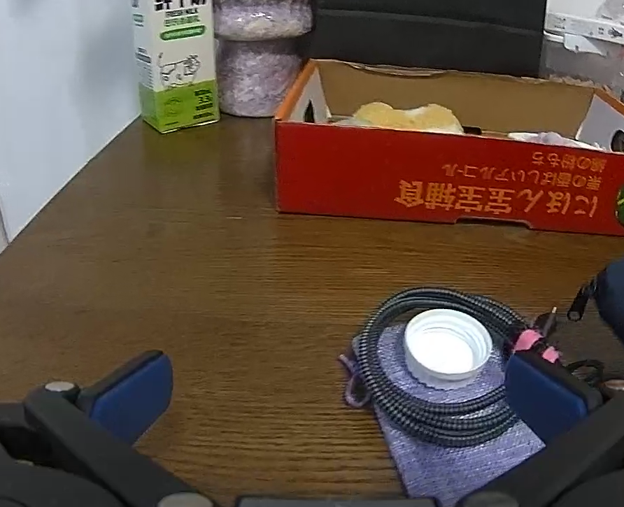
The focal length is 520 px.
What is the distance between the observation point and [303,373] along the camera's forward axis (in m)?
0.250

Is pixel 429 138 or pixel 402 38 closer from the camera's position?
pixel 429 138

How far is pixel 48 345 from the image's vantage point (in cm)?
26.0

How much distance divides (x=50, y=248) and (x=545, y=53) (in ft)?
1.772

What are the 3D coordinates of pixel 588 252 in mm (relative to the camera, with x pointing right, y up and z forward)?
(201, -1, 342)

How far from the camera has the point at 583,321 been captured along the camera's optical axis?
27.5 centimetres

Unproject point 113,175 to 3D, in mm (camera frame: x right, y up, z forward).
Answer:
(-182, 69, 449)

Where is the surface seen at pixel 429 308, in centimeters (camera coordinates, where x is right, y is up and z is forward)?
(6.0, -2.8, 26.2)

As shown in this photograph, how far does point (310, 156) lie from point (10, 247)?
0.764ft

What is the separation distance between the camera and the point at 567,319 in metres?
0.278

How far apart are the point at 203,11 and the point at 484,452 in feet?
1.601

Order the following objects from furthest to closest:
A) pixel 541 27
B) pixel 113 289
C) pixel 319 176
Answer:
pixel 541 27, pixel 319 176, pixel 113 289

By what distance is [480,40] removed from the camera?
0.514 m

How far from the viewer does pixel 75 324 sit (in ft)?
0.905

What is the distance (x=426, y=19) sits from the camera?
51.1cm

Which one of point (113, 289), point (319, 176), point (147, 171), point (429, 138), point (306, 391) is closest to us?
point (306, 391)

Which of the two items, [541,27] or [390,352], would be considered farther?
[541,27]

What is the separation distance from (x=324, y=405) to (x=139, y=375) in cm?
12.8

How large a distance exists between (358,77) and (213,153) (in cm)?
18.0

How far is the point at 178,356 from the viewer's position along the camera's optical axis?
0.259m

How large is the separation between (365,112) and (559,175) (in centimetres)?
17.7

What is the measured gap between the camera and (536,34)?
500mm

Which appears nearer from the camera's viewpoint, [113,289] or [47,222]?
[113,289]
